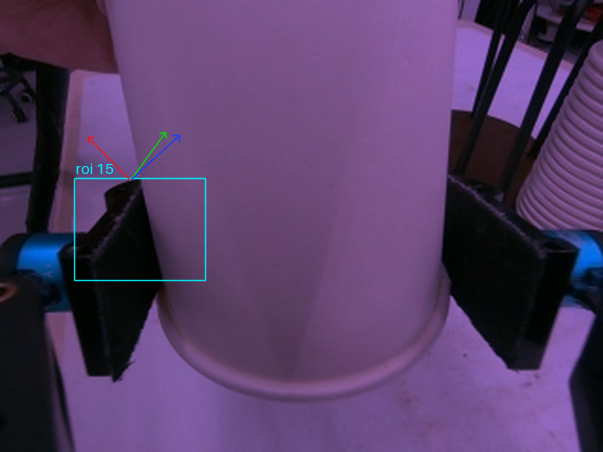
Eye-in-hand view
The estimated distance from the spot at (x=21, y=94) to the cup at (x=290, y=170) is 201 cm.
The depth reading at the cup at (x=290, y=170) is 7 cm.
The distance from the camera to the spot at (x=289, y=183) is 7 cm.
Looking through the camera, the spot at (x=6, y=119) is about 151 cm away.
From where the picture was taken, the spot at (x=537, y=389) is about 19 cm away.
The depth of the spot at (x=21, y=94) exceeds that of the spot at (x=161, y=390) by 144 cm.
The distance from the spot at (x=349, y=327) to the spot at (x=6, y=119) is 190 cm.
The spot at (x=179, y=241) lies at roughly 8 cm from the camera.
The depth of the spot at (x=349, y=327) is 8 cm.
